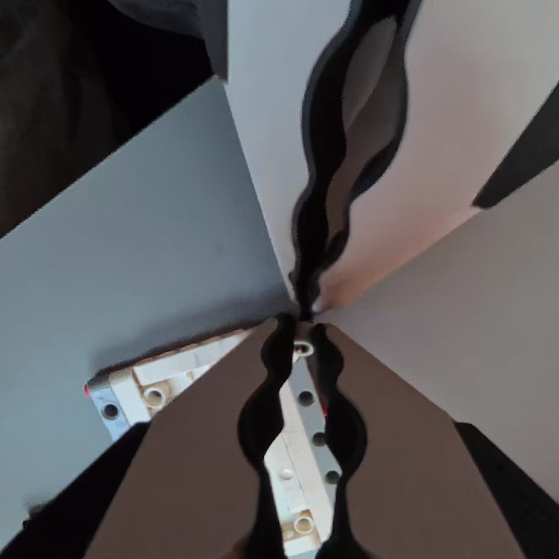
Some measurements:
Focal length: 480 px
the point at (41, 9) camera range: 350 millimeters
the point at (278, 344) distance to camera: 125 millimeters
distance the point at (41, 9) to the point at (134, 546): 366 millimeters
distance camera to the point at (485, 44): 84 millimeters
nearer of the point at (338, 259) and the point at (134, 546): the point at (134, 546)
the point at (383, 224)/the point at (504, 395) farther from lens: the point at (504, 395)
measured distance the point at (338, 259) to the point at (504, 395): 92 millimeters
